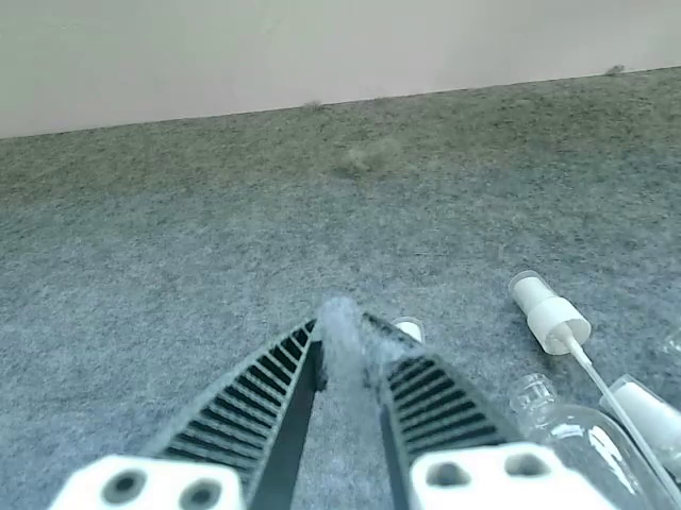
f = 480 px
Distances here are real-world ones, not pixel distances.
[INFO] pixel <536, 122> to pixel <129, 244> straight line: 31.3cm.
[INFO] closer: pixel <536, 122> or pixel <129, 244>: Pixel <129, 244>.
[INFO] distance camera to pixel <609, 61>: 41.2cm.
[INFO] depth to pixel <281, 419>: 9.3cm.
